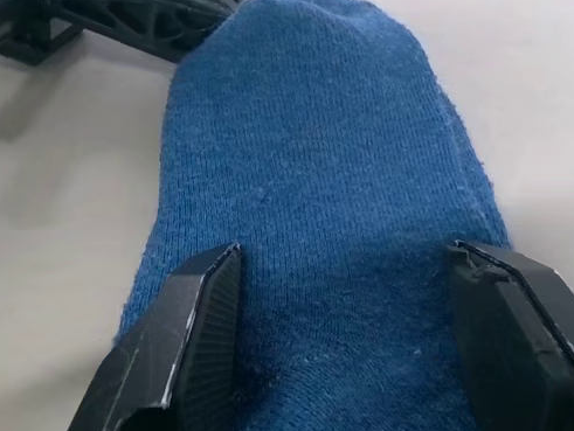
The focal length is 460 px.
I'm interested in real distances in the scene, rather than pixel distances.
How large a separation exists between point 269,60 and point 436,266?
0.07 metres

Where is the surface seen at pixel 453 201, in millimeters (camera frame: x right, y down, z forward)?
(38, -3, 105)

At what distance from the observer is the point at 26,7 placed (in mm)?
134

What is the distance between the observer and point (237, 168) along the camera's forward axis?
115 mm

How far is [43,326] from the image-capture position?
3.95 inches

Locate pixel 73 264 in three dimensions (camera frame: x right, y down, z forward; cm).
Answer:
(-5.0, 1.1, 10.9)

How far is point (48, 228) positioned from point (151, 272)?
37 mm

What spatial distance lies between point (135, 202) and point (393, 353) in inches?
2.85

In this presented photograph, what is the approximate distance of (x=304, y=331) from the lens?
0.09 m

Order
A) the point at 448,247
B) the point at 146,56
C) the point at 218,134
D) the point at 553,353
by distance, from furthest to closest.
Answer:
the point at 146,56 > the point at 218,134 > the point at 448,247 > the point at 553,353

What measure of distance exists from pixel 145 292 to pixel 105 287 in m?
0.01

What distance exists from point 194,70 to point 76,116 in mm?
40

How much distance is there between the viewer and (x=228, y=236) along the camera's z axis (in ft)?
0.34

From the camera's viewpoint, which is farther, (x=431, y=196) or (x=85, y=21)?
(x=85, y=21)

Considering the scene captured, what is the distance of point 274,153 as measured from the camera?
11.6 cm

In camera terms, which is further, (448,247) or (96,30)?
(96,30)

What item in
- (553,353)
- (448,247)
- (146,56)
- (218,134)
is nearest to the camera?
(553,353)

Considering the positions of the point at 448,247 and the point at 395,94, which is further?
the point at 395,94

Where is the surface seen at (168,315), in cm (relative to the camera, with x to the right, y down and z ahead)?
(-1.8, 1.5, 7.1)

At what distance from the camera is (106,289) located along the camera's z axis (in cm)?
10.3

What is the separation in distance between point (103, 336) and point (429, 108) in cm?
9.6

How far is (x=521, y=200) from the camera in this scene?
115 mm

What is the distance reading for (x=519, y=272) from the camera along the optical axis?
2.93 inches
